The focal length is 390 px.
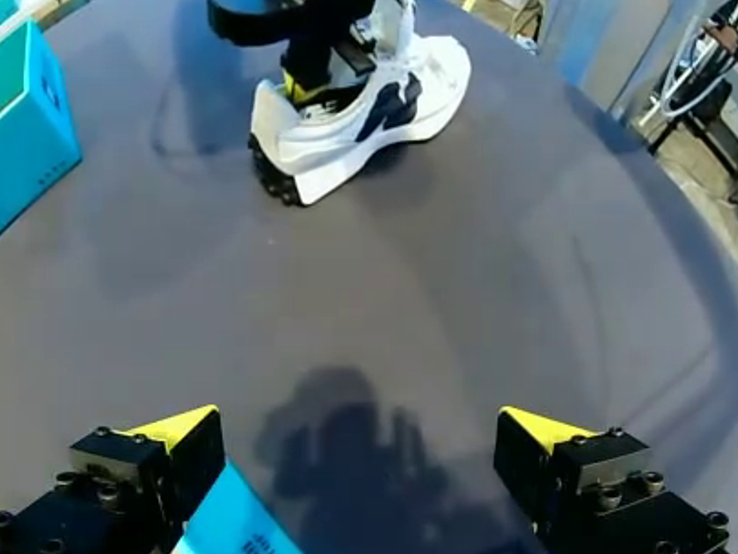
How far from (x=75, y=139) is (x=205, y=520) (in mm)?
518

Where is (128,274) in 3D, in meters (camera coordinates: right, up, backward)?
(-0.247, 0.001, -0.341)

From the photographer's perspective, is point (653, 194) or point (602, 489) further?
point (653, 194)

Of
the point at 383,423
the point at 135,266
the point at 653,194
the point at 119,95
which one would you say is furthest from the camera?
the point at 119,95

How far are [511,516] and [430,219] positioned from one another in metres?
0.291

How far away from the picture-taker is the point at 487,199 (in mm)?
386

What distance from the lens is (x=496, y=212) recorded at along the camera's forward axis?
0.381 meters

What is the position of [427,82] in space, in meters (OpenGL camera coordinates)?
(0.062, 0.204, -0.368)

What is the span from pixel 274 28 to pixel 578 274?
353mm

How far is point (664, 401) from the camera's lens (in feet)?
1.012

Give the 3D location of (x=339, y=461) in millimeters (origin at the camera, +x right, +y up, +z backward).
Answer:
(-23, -151, -289)

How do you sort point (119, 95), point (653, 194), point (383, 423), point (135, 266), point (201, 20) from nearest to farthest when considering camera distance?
point (383, 423)
point (135, 266)
point (653, 194)
point (119, 95)
point (201, 20)

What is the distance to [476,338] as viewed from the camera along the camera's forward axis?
33.2 centimetres

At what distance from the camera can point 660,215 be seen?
393mm

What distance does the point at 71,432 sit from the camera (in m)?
0.276

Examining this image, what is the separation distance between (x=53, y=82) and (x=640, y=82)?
1.162 m

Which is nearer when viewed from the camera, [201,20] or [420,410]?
[420,410]

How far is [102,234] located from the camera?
357mm

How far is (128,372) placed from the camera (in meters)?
0.305

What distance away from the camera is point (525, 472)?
0.092 metres

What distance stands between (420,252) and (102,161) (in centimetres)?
41.3

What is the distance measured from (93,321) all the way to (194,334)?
0.122 metres
